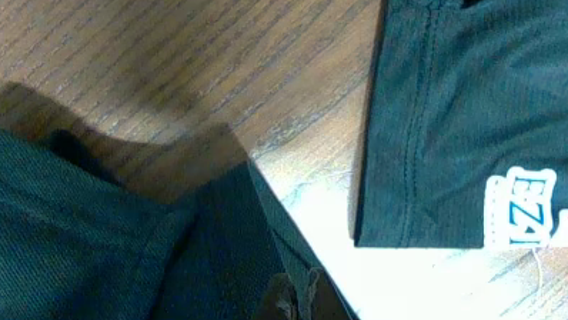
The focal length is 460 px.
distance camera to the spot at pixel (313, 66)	0.162 metres
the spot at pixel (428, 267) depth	0.178 metres
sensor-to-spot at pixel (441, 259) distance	0.178 metres
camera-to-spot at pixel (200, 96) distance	0.161 metres
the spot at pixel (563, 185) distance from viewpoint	0.169 metres
